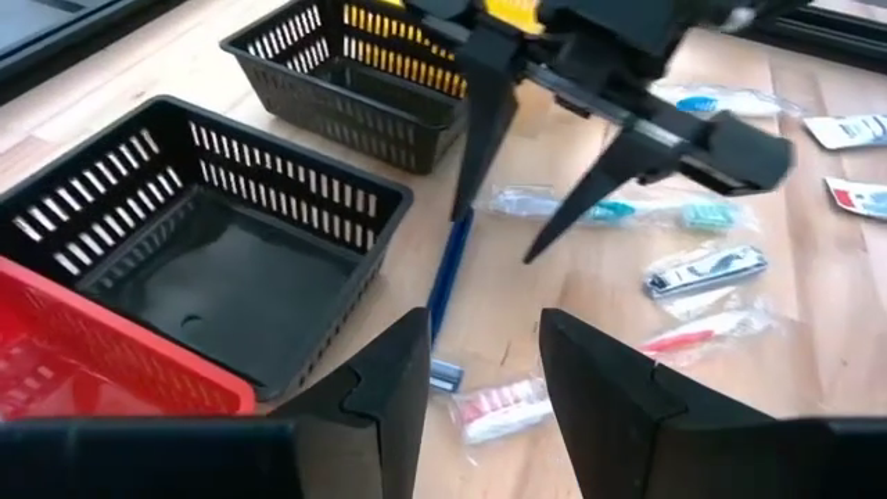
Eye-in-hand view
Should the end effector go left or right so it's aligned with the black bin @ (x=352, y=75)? left
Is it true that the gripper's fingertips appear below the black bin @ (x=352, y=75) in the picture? yes
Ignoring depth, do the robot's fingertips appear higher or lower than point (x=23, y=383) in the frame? higher
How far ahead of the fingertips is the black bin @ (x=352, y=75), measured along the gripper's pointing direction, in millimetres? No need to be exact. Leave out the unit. 280
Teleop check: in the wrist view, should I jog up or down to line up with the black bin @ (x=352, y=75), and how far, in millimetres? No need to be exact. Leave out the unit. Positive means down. -67
